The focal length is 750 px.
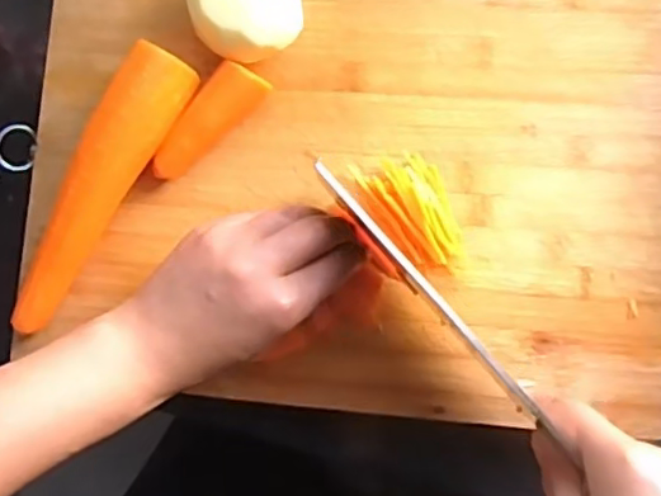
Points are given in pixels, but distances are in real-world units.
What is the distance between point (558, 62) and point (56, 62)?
30.3cm

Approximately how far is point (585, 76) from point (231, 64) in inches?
8.04

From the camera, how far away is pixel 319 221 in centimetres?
38.6

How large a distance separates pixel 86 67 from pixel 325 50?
147mm

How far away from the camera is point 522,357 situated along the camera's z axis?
1.446ft

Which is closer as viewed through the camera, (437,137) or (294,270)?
(294,270)

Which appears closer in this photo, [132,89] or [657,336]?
[132,89]

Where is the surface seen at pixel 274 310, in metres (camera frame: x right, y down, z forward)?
(-0.027, 0.029, 0.366)

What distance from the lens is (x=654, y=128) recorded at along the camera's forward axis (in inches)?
17.29

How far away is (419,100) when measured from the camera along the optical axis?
1.447 ft

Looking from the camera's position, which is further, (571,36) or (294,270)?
(571,36)

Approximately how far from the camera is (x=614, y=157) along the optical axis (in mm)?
439

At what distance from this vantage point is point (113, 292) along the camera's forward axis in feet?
1.461

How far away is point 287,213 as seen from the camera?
390 millimetres

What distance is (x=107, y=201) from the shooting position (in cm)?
41.6

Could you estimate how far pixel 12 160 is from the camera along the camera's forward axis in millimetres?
443

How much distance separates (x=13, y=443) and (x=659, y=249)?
0.349m

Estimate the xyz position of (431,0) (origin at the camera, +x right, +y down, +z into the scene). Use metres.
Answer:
(0.061, -0.148, 0.441)

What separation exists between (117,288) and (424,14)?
246mm

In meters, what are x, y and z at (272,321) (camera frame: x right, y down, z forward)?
(-0.029, 0.034, 0.366)

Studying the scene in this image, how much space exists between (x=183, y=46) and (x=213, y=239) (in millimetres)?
133
